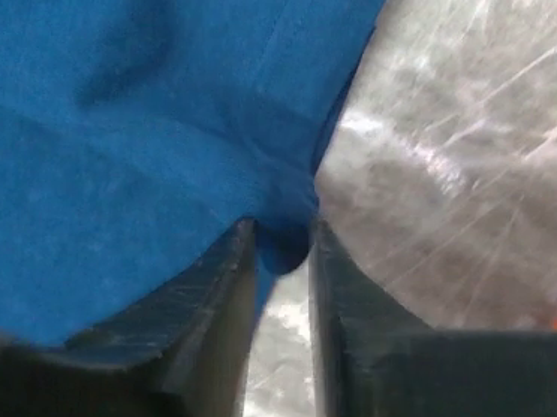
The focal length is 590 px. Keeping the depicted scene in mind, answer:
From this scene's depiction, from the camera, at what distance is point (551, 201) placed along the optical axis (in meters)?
0.193

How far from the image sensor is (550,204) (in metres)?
0.193

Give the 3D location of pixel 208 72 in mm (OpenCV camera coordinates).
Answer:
(-20, -40, 170)

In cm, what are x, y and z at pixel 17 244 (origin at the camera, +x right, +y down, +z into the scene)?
(-8.1, 1.1, 18.6)

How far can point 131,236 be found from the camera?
18.7 centimetres

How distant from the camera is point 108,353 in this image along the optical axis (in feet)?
0.230

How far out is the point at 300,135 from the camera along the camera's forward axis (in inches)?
7.00

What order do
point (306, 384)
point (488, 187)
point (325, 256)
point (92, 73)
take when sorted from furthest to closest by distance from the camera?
point (306, 384), point (488, 187), point (92, 73), point (325, 256)

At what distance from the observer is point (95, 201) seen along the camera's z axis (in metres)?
0.182

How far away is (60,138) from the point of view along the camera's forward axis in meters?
0.174

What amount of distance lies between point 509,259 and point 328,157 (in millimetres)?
73

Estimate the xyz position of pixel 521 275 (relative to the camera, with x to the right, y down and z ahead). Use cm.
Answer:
(8.4, 2.3, 20.2)

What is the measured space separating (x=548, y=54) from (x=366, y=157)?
65mm

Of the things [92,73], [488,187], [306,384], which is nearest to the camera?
[92,73]

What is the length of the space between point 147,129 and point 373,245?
81mm

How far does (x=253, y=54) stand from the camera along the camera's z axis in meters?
0.169

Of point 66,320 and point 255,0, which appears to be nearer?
point 255,0

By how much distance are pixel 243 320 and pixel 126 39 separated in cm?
8.9

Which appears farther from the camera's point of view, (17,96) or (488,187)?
(488,187)

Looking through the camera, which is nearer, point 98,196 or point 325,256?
point 325,256

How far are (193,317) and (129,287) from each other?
0.112m

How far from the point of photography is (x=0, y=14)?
0.515ft

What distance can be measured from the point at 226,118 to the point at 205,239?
0.039m
